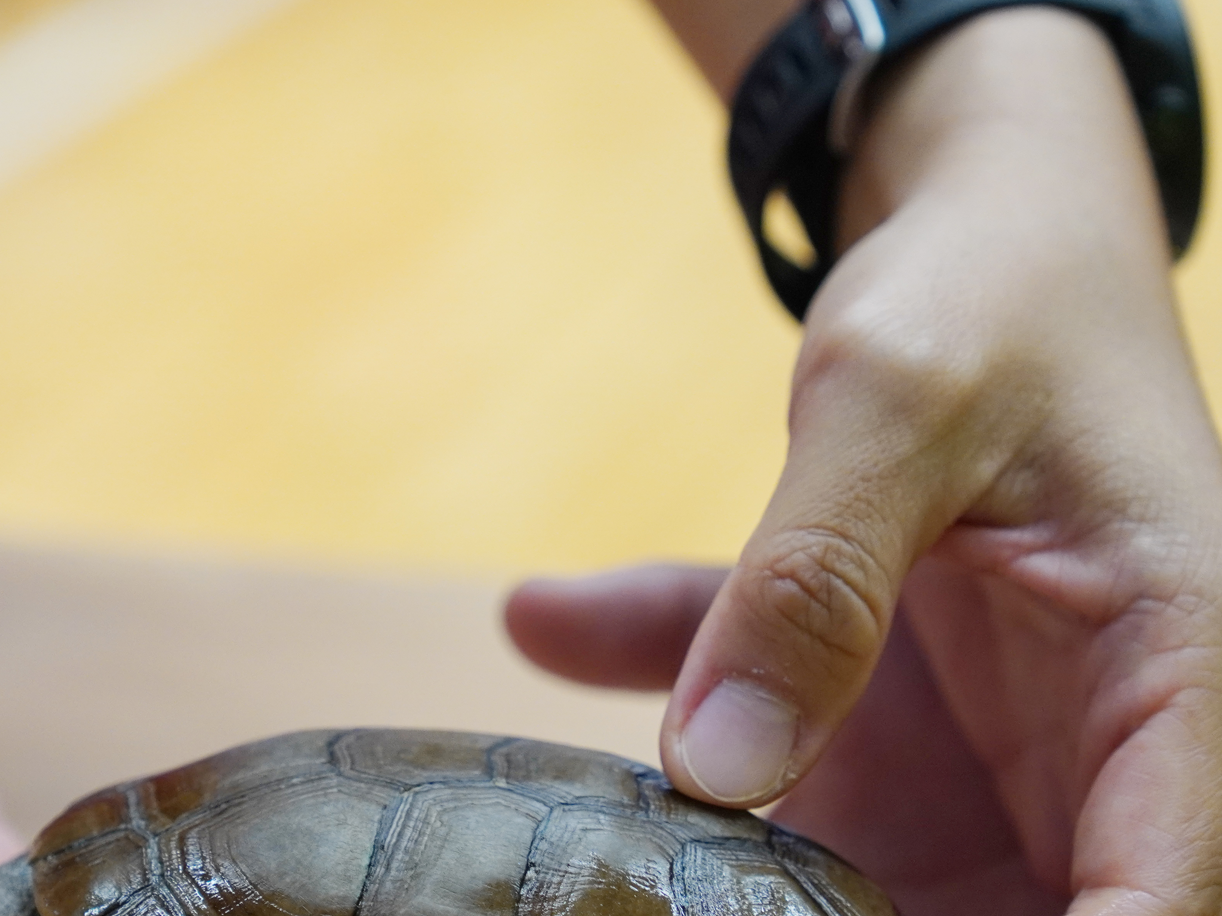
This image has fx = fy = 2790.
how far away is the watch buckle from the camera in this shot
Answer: 38.7 centimeters.
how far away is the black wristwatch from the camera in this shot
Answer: 38.4 centimeters.
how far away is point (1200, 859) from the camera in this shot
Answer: 34.4 centimeters.
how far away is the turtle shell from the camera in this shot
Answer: 34.0 centimeters.
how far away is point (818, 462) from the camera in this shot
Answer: 34.4 centimeters.
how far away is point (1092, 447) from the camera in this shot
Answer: 35.7 centimeters.
